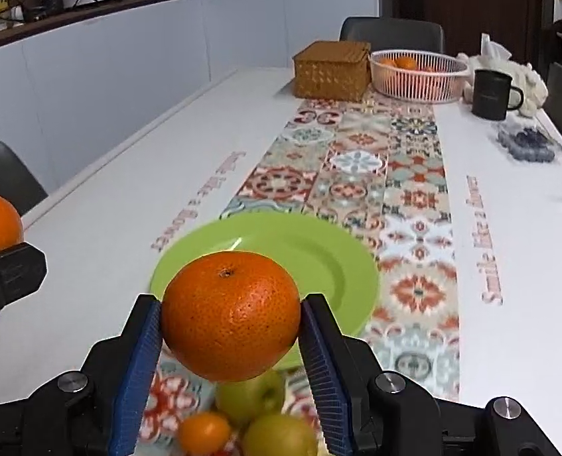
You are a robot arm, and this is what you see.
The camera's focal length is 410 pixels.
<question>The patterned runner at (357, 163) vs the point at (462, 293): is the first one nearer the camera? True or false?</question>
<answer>False</answer>
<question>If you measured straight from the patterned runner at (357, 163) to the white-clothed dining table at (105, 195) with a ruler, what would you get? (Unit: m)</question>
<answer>Close to 0.396 metres.</answer>
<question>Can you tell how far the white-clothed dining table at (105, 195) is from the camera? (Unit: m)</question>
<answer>The camera is 0.582 metres from the white-clothed dining table at (105, 195).</answer>
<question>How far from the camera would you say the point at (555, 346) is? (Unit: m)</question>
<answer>0.322 metres, roughly.</answer>
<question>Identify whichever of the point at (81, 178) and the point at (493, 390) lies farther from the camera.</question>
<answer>The point at (81, 178), I'd say.</answer>
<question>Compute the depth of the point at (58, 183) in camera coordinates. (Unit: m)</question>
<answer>1.202 metres, roughly.</answer>
